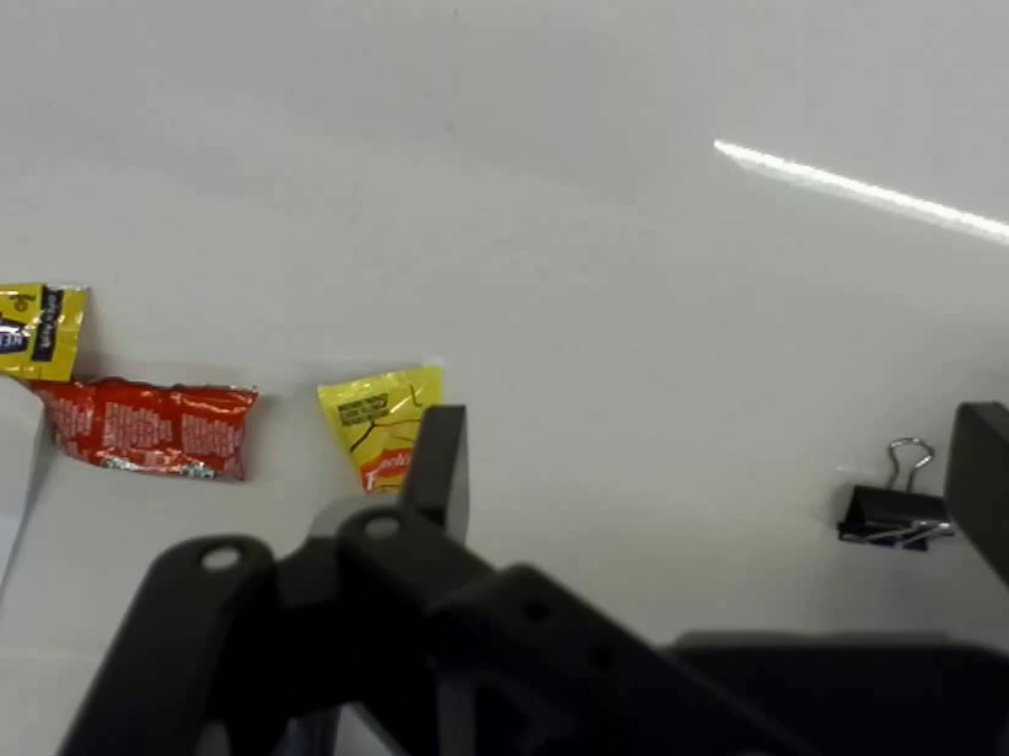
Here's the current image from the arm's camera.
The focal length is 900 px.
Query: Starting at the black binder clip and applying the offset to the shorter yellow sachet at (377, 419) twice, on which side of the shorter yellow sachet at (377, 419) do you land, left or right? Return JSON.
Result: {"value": "left"}
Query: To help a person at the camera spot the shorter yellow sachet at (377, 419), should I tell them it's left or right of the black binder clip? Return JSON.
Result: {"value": "left"}
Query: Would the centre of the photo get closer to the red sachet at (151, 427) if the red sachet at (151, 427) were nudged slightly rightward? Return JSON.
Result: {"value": "yes"}
